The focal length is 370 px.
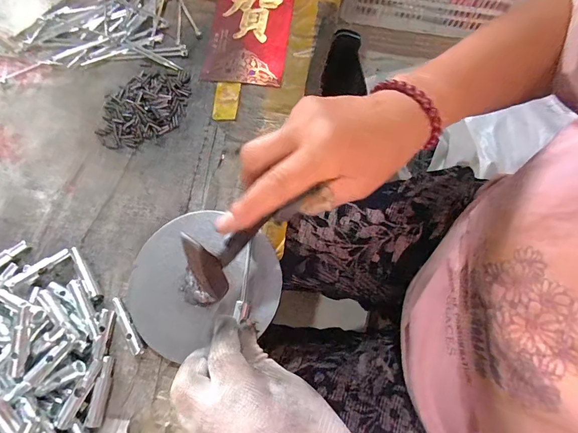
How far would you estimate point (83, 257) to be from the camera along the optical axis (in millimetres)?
324

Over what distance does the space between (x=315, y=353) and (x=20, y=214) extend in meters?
0.331

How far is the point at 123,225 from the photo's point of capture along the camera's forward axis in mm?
335

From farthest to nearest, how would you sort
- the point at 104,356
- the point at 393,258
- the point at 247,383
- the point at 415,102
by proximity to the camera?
1. the point at 393,258
2. the point at 104,356
3. the point at 415,102
4. the point at 247,383

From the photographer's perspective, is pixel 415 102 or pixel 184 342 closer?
pixel 415 102

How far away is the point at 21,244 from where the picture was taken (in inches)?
12.99

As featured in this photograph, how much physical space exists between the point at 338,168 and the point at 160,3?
325 mm

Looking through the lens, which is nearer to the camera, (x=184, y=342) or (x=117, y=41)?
(x=184, y=342)

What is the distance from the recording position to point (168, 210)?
340mm

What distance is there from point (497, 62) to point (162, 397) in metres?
0.388

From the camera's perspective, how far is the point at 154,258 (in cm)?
31.6

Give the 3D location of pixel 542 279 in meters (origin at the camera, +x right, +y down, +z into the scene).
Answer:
(0.181, 0.045, 0.260)

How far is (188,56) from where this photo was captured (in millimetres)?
397

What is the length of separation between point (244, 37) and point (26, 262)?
1.017ft

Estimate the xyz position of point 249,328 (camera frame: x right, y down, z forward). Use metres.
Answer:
(-0.031, 0.087, 0.283)

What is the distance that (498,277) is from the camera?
291mm

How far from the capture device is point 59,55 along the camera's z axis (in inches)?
15.77

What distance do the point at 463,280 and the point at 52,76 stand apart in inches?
18.84

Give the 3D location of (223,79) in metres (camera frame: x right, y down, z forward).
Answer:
(-0.070, -0.144, 0.385)

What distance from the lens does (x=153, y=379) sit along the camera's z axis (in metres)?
0.297

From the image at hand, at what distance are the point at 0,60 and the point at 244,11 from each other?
0.270 m

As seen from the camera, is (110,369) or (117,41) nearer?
(110,369)

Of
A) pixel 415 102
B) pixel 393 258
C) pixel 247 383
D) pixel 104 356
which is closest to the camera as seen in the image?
pixel 247 383
